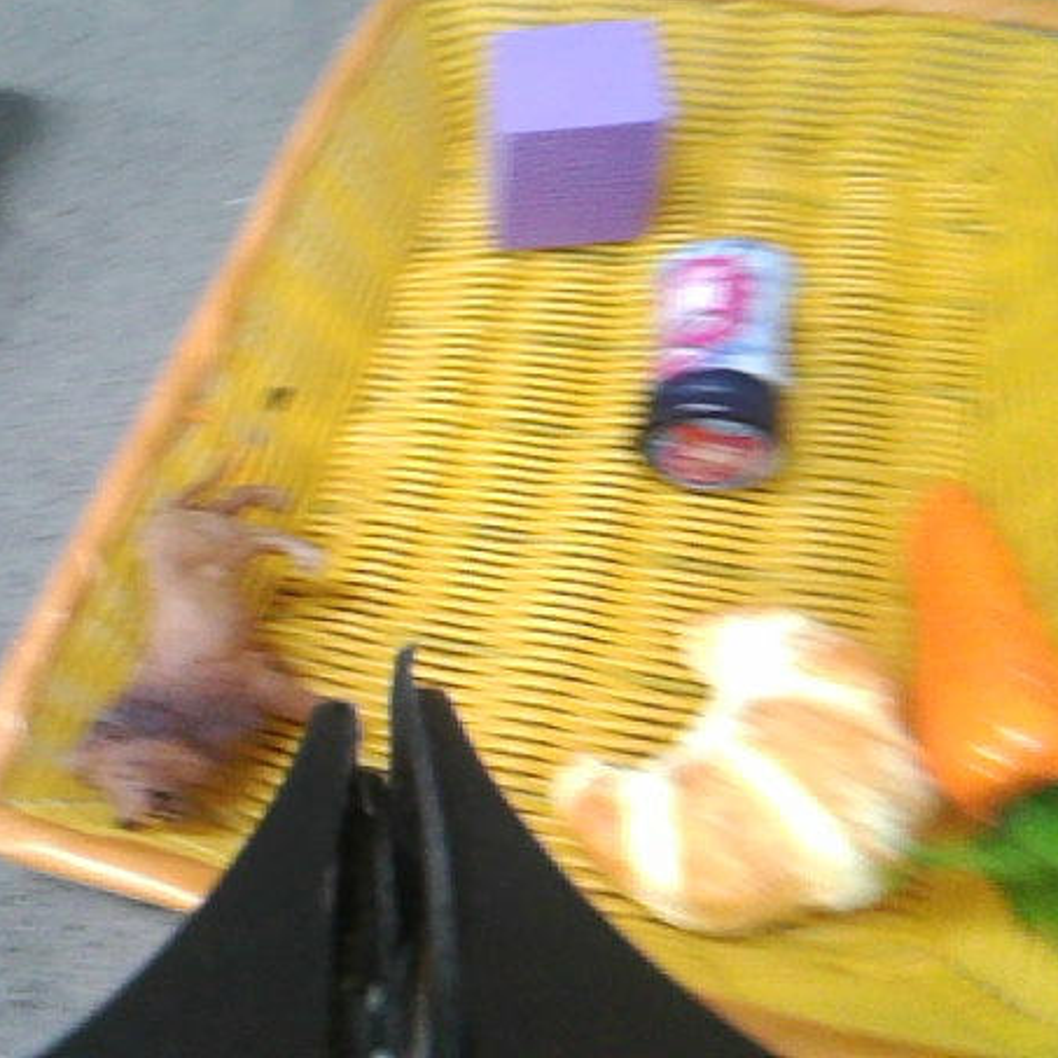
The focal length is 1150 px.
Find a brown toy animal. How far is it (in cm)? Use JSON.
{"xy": [206, 690], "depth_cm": 31.2}
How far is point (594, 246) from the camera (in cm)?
47.1
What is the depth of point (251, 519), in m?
0.375
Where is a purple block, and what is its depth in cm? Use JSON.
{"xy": [580, 106], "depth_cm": 42.2}
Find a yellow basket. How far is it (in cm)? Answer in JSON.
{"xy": [440, 386], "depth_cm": 43.7}
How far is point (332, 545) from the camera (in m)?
0.396
